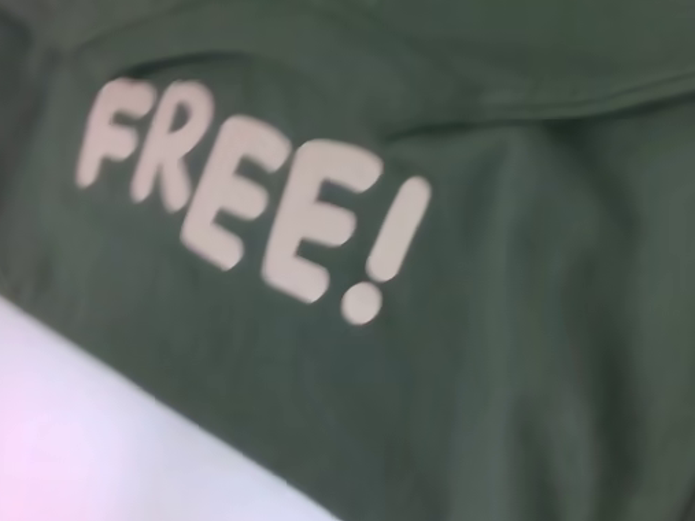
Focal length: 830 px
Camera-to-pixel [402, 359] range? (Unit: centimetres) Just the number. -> 26.1
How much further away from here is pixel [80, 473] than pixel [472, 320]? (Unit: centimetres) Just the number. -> 8.5
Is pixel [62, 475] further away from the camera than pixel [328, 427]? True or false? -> true
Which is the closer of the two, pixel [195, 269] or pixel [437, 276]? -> pixel [437, 276]
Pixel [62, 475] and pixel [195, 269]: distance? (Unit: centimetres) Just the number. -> 10.2
